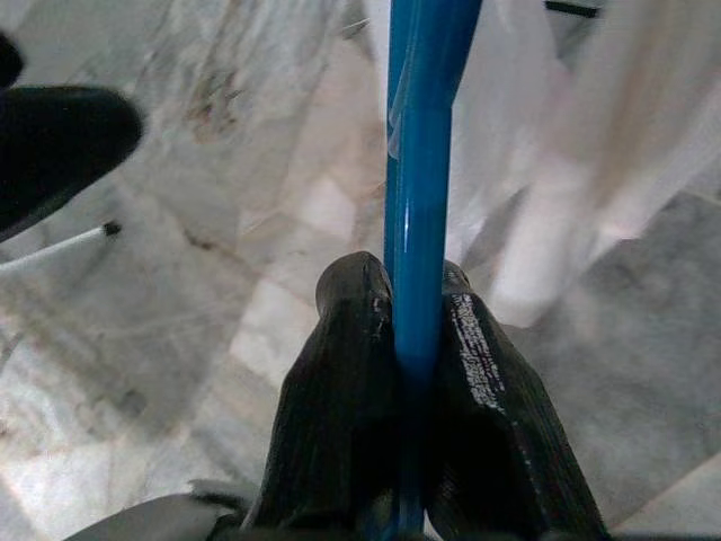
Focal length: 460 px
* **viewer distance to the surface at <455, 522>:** 63 millimeters
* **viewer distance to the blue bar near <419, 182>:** 60 millimeters
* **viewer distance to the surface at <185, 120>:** 1007 millimeters
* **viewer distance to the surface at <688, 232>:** 655 millimeters
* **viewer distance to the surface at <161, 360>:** 873 millimeters
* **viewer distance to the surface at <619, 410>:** 633 millimeters
